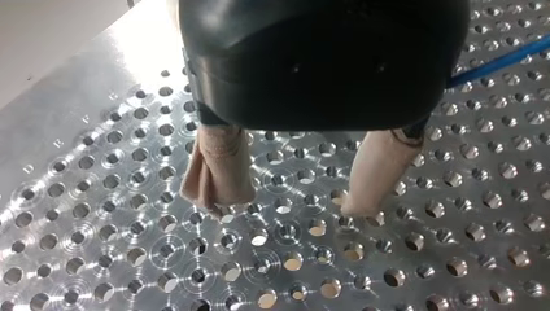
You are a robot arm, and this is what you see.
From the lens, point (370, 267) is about 7.0 inches away.
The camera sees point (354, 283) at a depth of 6.9 inches.
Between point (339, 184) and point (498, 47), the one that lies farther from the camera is point (498, 47).
